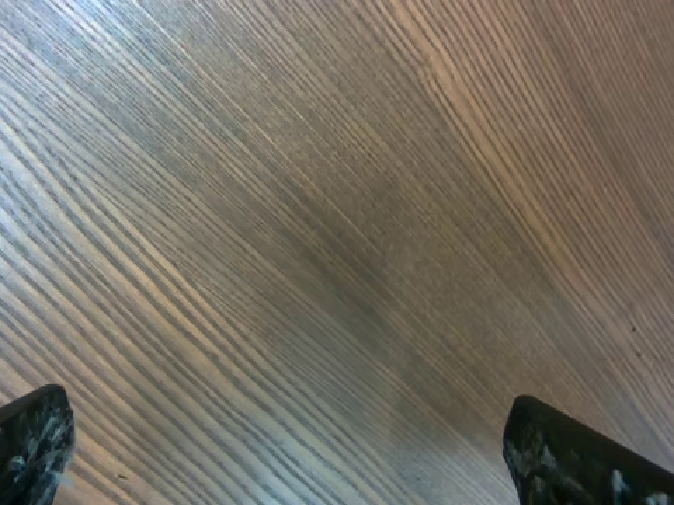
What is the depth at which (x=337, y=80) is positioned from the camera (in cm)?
17.3

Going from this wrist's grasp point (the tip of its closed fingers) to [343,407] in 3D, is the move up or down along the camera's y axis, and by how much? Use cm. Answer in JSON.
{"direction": "down", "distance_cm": 3.9}

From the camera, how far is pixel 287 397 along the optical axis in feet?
0.681

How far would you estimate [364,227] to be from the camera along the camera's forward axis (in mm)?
193

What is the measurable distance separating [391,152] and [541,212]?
77 mm

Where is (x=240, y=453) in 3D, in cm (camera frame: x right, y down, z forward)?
(-4.6, 9.5, 21.1)

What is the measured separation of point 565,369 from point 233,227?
0.182 meters

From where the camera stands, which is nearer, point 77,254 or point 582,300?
point 77,254

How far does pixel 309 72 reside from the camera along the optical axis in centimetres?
17.0

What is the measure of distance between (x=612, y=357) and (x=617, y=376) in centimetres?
1.3

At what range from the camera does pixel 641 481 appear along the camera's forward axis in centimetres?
6.5

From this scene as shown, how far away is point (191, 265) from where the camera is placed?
17.9cm

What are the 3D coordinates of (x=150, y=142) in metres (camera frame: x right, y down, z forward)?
(-0.069, -0.041, 0.162)

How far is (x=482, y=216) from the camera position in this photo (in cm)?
20.5

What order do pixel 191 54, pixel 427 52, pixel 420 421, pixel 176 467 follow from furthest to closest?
pixel 420 421 → pixel 176 467 → pixel 427 52 → pixel 191 54

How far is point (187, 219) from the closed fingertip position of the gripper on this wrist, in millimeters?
104

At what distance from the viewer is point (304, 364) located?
204 mm

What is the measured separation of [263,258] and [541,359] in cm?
15.0

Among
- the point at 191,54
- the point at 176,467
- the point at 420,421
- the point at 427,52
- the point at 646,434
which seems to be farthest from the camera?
the point at 646,434

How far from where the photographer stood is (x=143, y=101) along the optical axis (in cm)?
15.8

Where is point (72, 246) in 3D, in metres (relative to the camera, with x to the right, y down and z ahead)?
(-0.102, -0.002, 0.166)

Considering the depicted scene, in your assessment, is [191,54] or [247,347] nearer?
[191,54]

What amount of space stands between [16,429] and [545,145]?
208mm

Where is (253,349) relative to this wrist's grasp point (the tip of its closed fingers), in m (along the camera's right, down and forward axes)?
(-0.027, 0.009, 0.102)

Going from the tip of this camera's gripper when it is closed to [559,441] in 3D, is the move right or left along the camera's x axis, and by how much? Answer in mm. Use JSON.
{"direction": "right", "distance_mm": 48}

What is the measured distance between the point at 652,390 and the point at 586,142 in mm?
148
